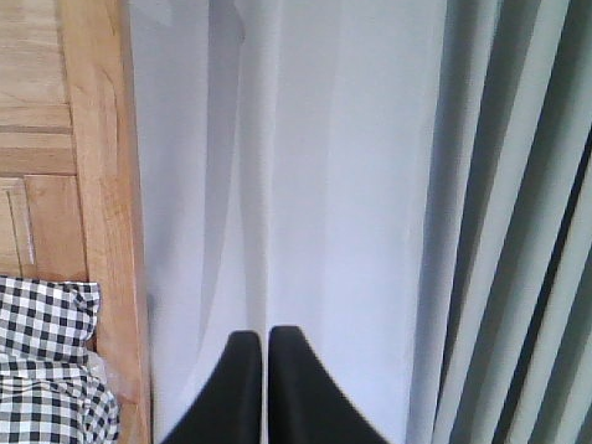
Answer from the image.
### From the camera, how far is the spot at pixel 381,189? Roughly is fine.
Roughly 0.86 meters.

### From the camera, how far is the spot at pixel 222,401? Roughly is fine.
Roughly 0.09 meters.

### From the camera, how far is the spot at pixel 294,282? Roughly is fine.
Roughly 0.88 meters.

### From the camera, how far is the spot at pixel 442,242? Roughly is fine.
Roughly 1.00 meters.

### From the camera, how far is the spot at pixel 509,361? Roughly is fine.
Roughly 1.13 meters.

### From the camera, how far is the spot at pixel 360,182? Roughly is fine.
Roughly 0.86 meters.

